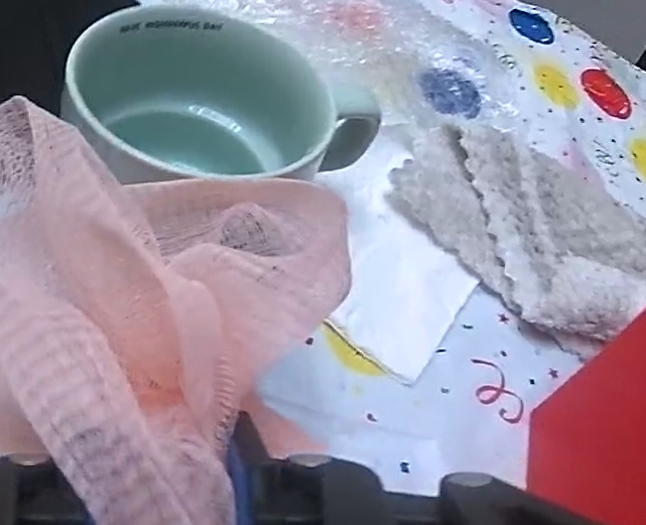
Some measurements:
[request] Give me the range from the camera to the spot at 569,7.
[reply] around 119.3 cm
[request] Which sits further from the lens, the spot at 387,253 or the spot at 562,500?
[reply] the spot at 387,253
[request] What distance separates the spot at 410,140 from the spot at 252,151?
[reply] around 11.3 cm
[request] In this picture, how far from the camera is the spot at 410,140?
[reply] around 35.9 cm
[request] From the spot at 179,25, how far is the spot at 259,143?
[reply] around 5.3 cm
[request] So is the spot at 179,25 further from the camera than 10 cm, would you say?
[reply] yes
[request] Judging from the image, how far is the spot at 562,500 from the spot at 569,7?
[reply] around 114.7 cm
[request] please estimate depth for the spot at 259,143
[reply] around 26.9 cm
